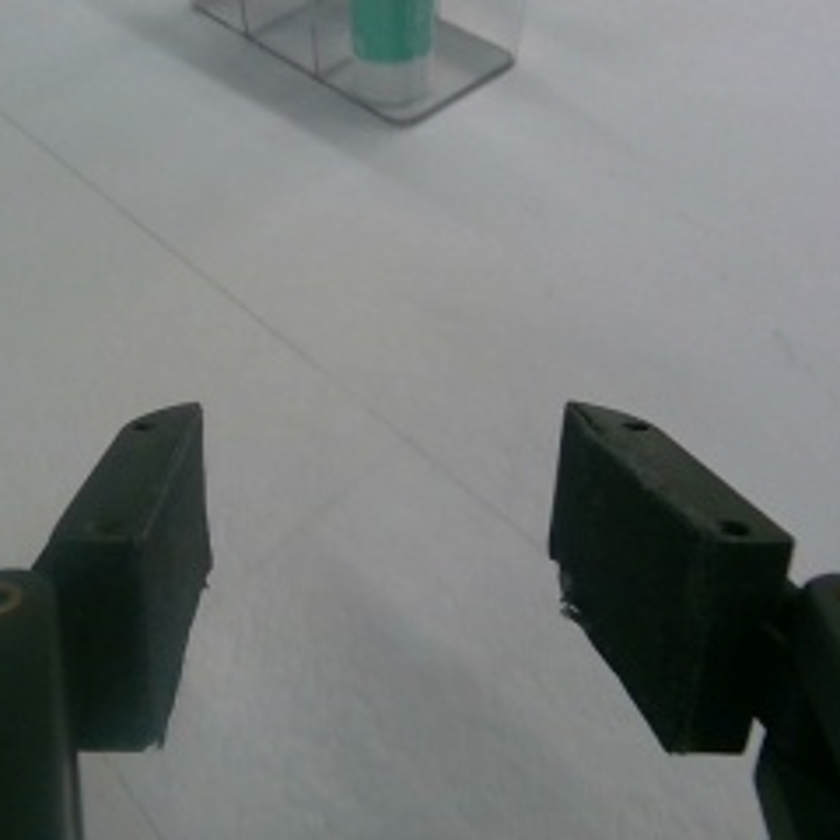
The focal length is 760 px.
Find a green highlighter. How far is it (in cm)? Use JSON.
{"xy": [393, 71], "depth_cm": 25.1}
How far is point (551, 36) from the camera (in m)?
0.273
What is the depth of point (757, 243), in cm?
20.7
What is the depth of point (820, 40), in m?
0.259
